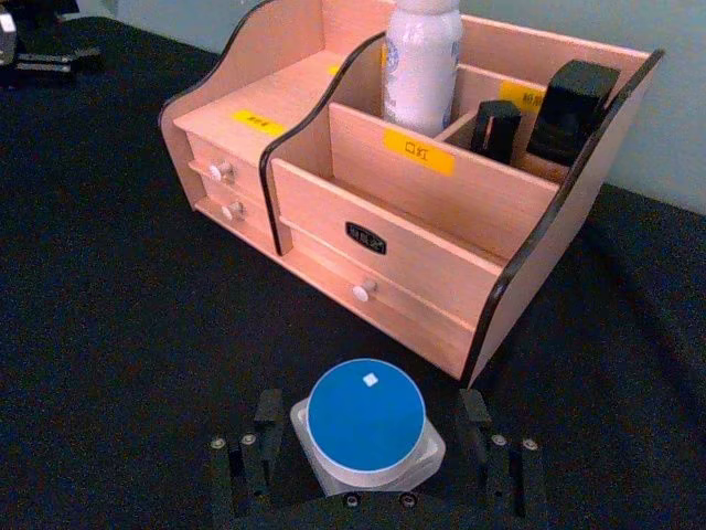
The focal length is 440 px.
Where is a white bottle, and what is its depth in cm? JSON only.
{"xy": [425, 32], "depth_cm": 23.7}
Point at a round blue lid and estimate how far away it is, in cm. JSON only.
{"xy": [366, 413], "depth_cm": 19.4}
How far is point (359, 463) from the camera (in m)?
0.179
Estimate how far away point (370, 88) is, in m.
0.321
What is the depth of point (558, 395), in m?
0.254
